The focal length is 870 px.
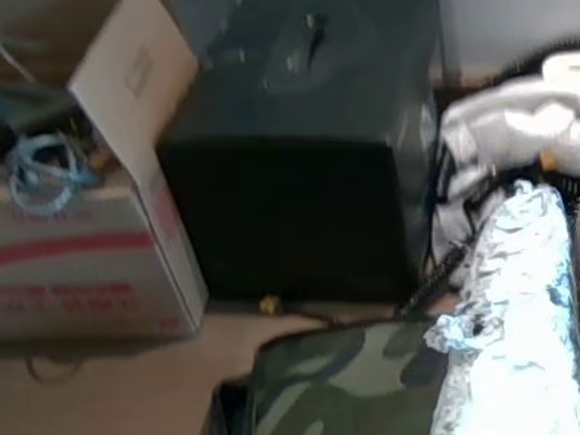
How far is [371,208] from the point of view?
904mm

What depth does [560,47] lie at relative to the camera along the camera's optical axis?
1.15 metres

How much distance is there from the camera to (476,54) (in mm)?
1190

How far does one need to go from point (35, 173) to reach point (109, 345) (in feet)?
0.78

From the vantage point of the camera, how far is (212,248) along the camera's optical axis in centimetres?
100.6

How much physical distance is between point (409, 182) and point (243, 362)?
0.902 feet

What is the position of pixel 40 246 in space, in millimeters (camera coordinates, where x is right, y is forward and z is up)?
(-243, 957, -33)

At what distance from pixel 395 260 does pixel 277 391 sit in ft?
0.86

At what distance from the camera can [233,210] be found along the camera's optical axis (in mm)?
956

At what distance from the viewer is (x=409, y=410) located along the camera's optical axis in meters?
0.69

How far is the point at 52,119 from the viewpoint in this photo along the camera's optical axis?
3.174ft

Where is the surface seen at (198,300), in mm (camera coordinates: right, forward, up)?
(-98, 1035, -97)

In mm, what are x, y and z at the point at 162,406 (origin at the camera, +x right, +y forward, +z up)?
(-130, 968, -203)

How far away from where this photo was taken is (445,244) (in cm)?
100.6

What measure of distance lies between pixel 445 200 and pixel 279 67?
243mm

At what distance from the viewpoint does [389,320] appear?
2.550 ft
